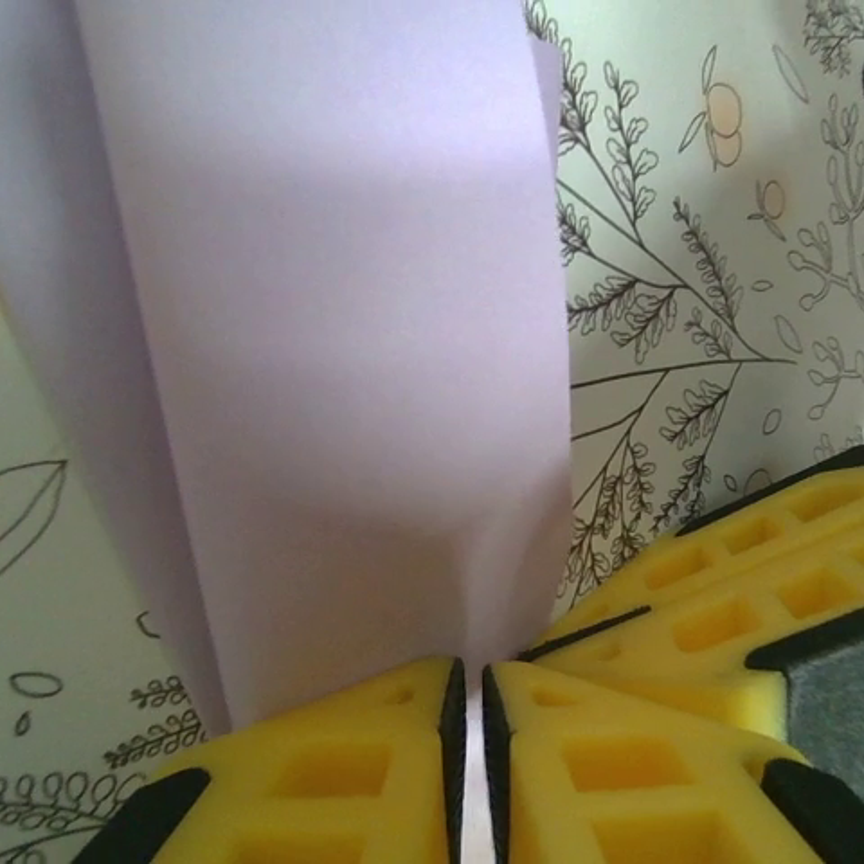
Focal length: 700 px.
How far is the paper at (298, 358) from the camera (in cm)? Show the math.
Actual span ≈ 6.5 cm
Edges: (32, 367), (568, 349)
Apparent span = √((568 - 32)² + (367 - 349)²) = 536 px
Depth = focal length × actual span / apparent span = 700 × 6.5 / 536 = 8.5 cm
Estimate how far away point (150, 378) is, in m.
0.07
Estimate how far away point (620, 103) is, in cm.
10.5
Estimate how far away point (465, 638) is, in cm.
9.5
